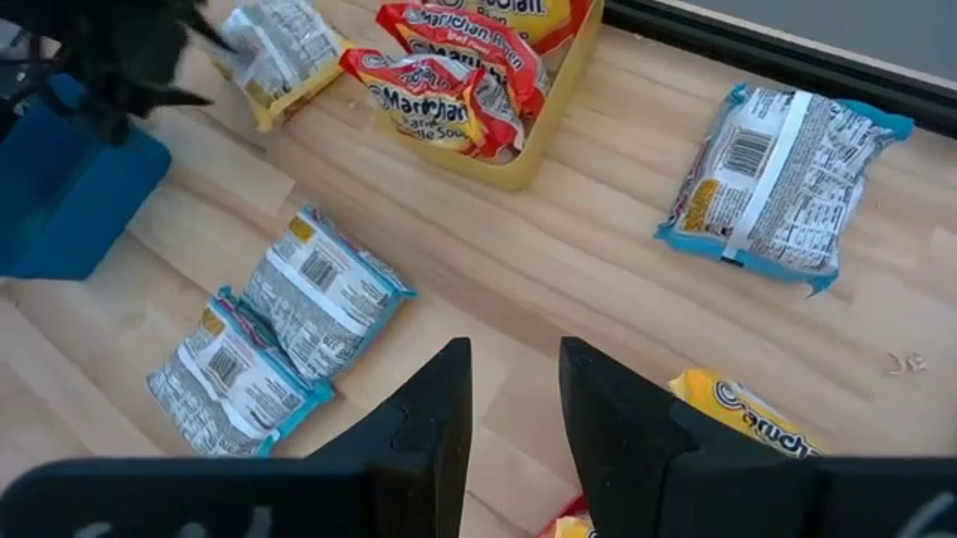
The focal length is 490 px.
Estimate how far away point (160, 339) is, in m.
0.463
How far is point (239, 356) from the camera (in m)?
0.389
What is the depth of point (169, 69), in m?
0.364
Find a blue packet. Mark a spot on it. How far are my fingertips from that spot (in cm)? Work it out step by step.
Where the fingertips would meet: at (520, 355), depth ≈ 10.9 cm
Blue packet: at (326, 293), depth ≈ 38.4 cm
Forward = object depth - fingertip depth = 38.4 - 10.9 = 27.5 cm
Right of the fingertips ≈ -12.7 cm
Down from the fingertips ≈ -0.2 cm
Total distance = √(forward² + right² + down²) = √(27.5² + (-12.7)² + (-0.2)²) = 30.3 cm
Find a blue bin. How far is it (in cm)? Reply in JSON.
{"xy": [78, 181], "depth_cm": 45.2}
